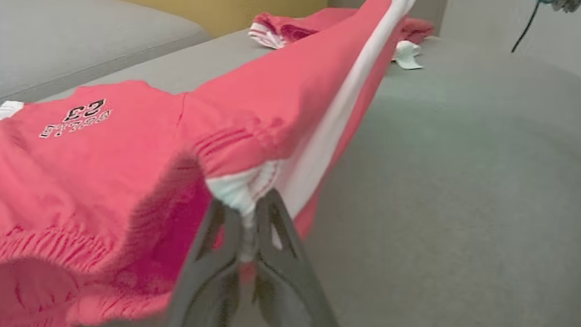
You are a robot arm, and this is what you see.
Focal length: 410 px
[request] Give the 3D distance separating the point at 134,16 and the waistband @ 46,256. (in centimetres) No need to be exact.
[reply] ~71 cm.
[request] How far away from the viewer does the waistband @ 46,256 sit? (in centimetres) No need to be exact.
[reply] ~15 cm.
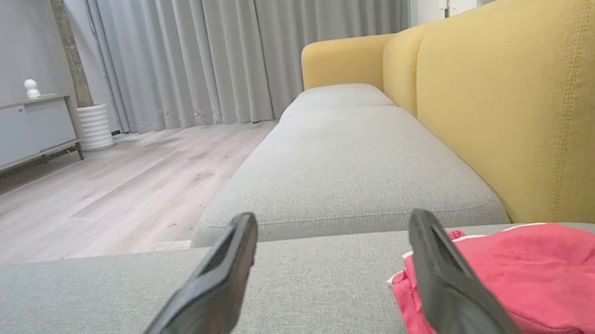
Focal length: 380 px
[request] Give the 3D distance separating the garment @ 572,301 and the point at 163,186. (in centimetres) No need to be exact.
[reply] ~206 cm.
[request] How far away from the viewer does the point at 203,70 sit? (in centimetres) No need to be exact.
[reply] ~376 cm.
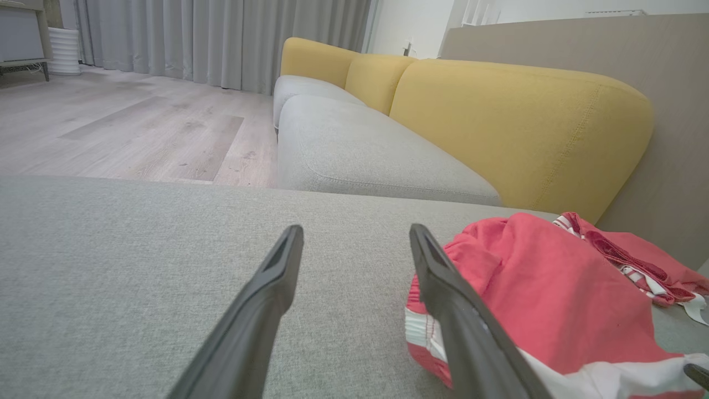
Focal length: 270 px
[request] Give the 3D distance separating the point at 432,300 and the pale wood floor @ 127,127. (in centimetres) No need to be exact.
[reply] ~189 cm.
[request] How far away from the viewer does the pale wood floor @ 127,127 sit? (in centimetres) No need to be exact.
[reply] ~142 cm.
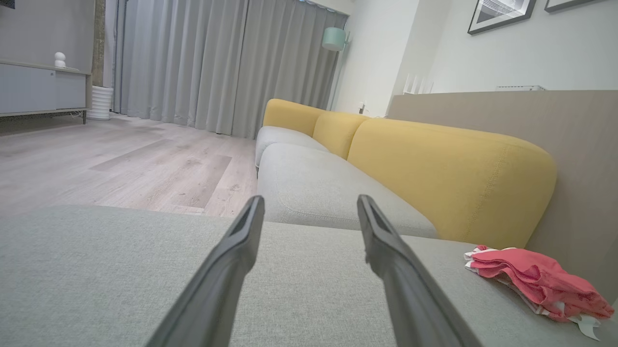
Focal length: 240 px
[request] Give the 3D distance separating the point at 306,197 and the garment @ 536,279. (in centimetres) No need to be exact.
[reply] ~52 cm.
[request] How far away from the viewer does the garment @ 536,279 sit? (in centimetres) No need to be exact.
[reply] ~34 cm.
